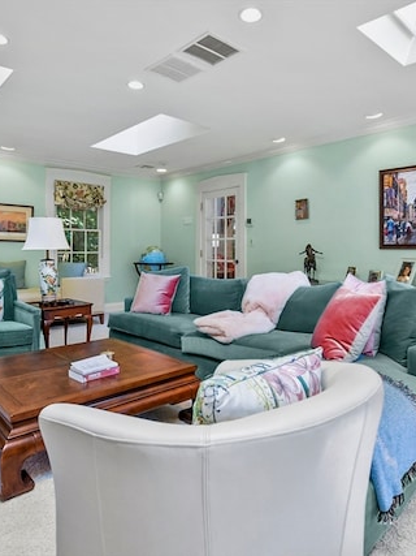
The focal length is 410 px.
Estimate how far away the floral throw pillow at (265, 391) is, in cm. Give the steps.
Edge pixels: (194, 400), (322, 373)
Real size ≈ 32.0 cm
Apparent size = √((322 - 194)² + (400 - 373)²) = 131 px
Depth = focal length · real size / apparent size = 410 · 32.0 / 131 = 100.2 cm
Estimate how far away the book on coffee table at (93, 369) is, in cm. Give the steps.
Edge pixels: (68, 376), (117, 362)
Real size ≈ 27.0 cm
Apparent size = √((117 - 68)² + (376 - 362)²) = 51 px
Depth = focal length · real size / apparent size = 410 · 27.0 / 51 = 217.1 cm
